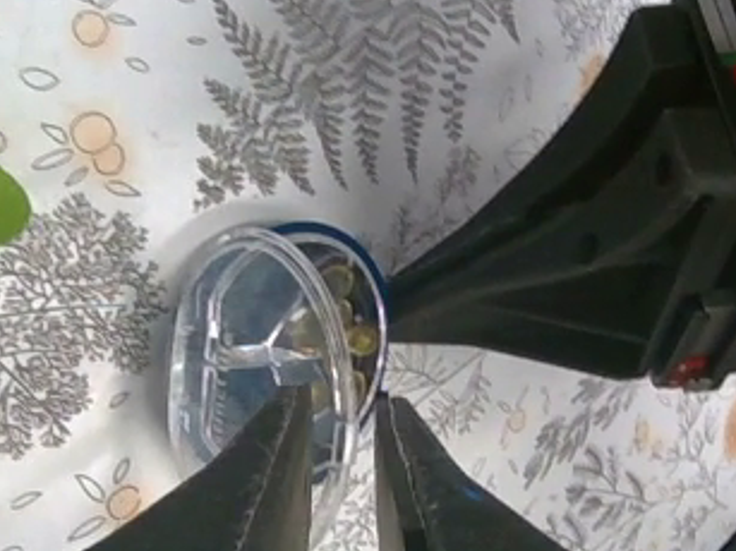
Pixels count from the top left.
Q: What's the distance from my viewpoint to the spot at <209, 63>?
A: Approx. 24.2 centimeters.
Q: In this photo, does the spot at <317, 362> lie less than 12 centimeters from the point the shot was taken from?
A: Nope.
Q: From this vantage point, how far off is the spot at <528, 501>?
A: Approx. 37.6 centimeters.
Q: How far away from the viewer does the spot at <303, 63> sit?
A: Approx. 26.3 centimeters.
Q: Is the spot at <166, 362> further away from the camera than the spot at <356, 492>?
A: Nope.
